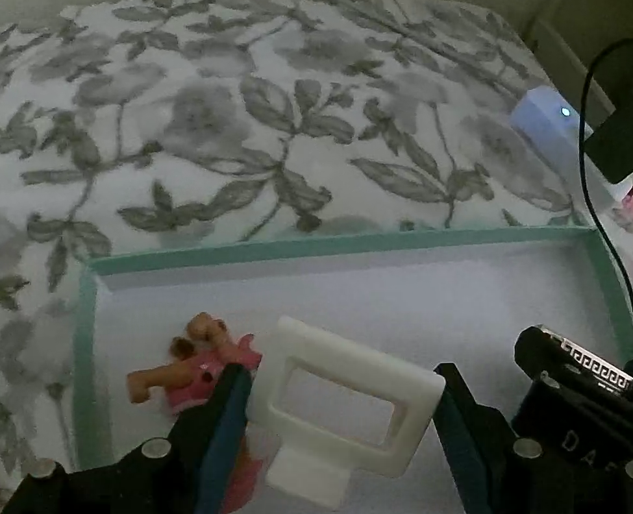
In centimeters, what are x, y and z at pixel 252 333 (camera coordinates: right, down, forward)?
(-3.0, 3.6, 18.3)

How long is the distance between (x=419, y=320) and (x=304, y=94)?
0.17 metres

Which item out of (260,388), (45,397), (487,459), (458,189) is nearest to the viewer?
(487,459)

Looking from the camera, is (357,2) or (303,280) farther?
(357,2)

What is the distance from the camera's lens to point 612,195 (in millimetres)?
244

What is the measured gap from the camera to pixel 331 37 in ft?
0.99

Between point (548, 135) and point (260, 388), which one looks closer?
point (260, 388)

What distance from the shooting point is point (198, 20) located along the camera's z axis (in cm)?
29.2

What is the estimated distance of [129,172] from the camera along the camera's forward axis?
20.8 cm

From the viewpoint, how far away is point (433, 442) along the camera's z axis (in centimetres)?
17.2

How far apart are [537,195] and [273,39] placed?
24.0cm

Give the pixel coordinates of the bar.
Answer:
(591, 365)

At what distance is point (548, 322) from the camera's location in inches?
8.29

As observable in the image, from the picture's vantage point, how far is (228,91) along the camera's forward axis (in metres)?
0.25

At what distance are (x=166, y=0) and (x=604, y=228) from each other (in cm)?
43.7

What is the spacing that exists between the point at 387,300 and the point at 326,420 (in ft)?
0.22

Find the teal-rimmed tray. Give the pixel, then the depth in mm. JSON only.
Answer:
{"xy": [339, 244], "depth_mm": 186}

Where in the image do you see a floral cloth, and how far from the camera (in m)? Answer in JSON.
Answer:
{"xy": [208, 116], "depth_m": 0.238}

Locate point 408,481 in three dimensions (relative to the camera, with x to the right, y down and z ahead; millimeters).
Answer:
(42, 105, 162)

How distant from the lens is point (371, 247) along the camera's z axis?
193mm
